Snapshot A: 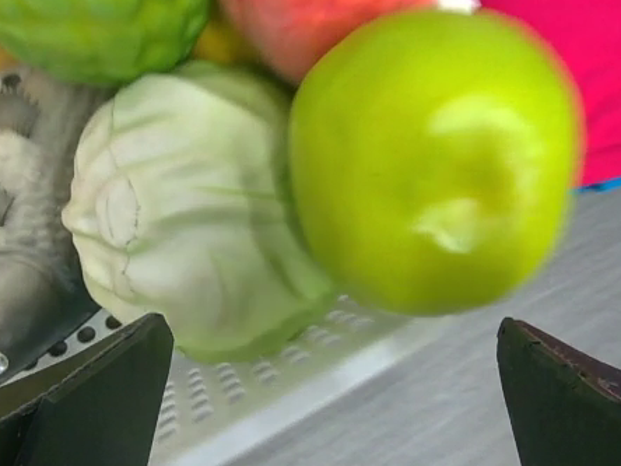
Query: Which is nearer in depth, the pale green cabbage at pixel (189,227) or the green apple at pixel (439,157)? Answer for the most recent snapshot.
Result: green apple
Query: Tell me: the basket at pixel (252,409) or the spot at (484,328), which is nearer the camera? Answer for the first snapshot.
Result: basket at pixel (252,409)
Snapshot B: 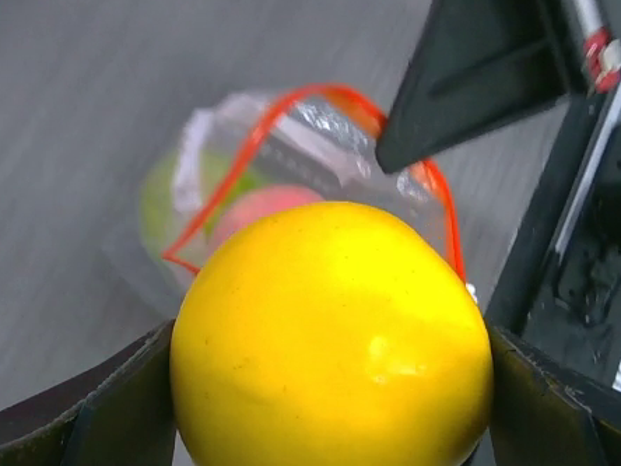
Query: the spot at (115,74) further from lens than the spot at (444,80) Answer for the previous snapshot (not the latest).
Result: yes
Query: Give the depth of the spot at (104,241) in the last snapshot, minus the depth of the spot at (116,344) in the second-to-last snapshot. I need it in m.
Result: 0.288
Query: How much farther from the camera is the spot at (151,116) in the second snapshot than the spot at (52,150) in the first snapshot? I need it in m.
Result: 0.240
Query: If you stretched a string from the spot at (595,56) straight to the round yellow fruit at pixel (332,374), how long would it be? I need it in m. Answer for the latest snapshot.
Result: 0.162
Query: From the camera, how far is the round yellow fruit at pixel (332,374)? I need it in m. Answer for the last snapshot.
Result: 0.103
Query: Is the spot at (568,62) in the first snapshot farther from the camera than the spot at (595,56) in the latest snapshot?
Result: yes
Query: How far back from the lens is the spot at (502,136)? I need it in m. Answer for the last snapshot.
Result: 0.502
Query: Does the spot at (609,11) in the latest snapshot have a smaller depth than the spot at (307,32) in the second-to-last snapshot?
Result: no
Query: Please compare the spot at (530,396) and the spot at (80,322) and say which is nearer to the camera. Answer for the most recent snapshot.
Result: spot at (530,396)
